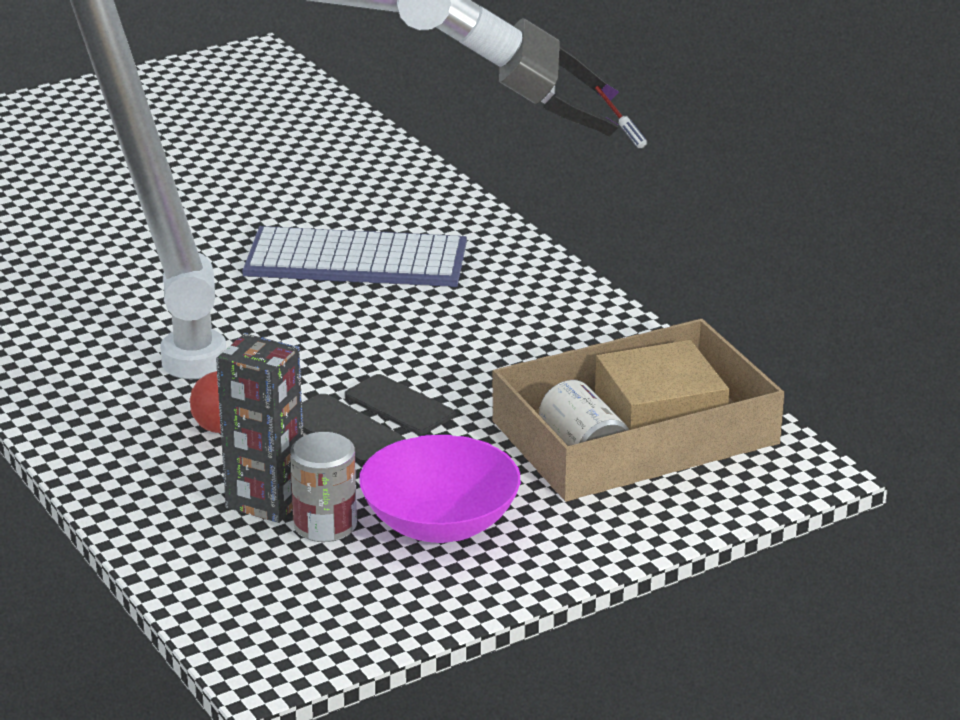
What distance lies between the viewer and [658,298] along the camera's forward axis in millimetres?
4555

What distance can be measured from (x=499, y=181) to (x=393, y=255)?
5.661 ft

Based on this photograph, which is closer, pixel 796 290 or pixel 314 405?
pixel 314 405

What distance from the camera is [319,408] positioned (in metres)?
2.958

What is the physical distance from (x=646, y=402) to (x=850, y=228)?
2071mm

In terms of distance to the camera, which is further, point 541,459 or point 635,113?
point 635,113

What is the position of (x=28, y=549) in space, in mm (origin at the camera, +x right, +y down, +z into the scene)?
(-739, 310, 3829)

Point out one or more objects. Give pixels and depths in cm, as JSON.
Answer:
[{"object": "screwdriver", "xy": [625, 123], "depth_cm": 295.4}]

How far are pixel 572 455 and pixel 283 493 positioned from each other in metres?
0.343

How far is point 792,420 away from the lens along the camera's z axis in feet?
9.683

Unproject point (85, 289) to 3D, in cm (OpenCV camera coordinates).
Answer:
(-54.6, -9.8, 323.9)

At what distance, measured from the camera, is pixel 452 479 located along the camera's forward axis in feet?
9.200

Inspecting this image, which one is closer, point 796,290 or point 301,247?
point 301,247

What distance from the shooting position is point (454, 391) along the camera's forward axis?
3010 millimetres

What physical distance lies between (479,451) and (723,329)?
1.727 metres

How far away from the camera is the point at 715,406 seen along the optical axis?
113.29 inches

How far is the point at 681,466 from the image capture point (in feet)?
9.351

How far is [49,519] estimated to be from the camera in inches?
153.66
